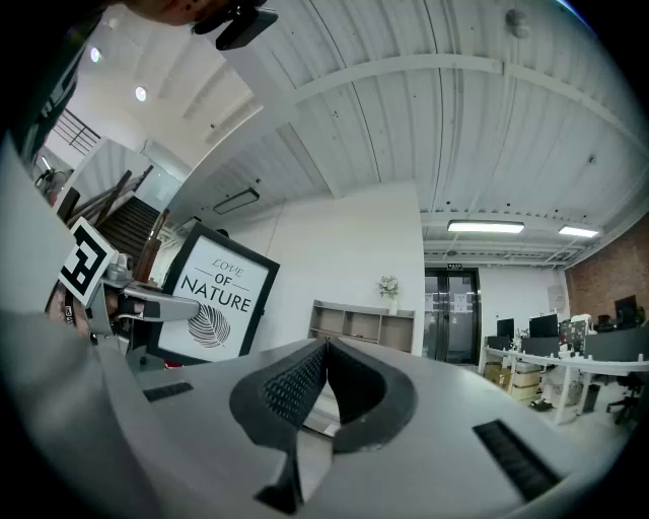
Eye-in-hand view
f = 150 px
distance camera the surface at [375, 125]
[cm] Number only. 132.8
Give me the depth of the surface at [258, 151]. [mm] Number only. 1749
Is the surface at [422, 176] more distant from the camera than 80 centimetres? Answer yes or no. Yes
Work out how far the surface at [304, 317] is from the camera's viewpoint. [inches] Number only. 65.4
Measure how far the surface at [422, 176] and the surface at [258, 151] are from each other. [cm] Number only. 228.4
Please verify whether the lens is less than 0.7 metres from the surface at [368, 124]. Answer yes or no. No
